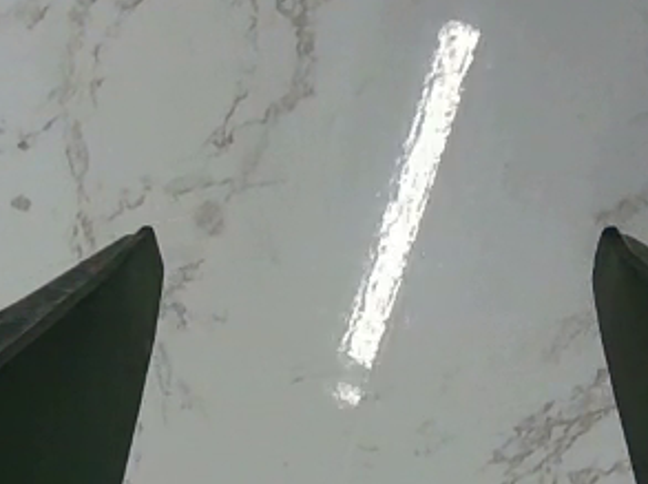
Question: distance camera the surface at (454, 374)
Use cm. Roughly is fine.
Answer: 30

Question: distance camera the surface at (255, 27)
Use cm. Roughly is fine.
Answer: 31

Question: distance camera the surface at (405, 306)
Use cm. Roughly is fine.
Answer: 30

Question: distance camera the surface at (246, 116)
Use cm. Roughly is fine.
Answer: 32

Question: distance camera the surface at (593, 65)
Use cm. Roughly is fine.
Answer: 26

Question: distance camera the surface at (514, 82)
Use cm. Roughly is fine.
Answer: 27

